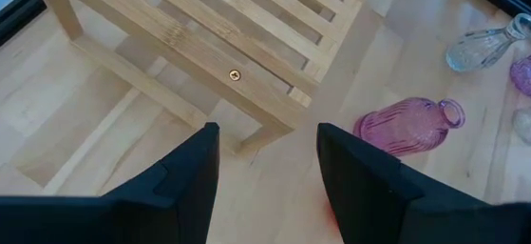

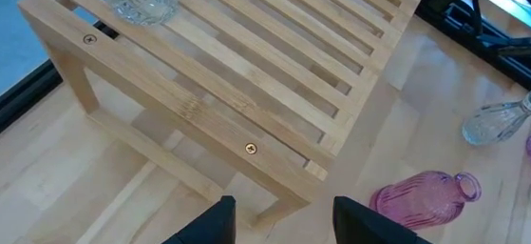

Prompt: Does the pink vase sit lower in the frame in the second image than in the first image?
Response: yes

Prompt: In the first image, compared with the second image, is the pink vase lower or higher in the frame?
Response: higher

